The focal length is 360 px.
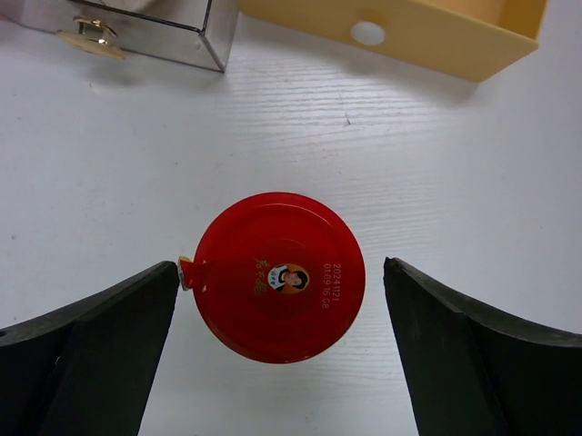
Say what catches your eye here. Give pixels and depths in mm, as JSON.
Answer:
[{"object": "red-capped brown bottle", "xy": [280, 277], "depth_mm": 134}]

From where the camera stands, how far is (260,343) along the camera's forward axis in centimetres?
13.5

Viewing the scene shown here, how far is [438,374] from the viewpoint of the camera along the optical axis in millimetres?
92

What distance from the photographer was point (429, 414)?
0.328 ft

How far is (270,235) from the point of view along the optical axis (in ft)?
0.440

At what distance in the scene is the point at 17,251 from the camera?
268mm

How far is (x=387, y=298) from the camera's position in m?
0.141

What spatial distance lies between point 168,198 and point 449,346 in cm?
22.6

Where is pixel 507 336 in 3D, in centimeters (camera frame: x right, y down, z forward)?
(4.1, 2.2, 6.8)

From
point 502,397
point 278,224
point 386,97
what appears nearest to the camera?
point 502,397

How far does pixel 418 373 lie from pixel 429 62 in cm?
21.4

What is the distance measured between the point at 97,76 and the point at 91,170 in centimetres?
6.9

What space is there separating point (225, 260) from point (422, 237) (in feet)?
0.576

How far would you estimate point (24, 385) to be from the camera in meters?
0.066

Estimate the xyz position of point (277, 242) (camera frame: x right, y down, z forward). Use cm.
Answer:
(-0.6, 0.8, 13.4)

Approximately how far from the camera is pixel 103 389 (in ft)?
0.305

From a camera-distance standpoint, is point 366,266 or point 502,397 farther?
point 366,266

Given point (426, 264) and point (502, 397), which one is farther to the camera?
point (426, 264)
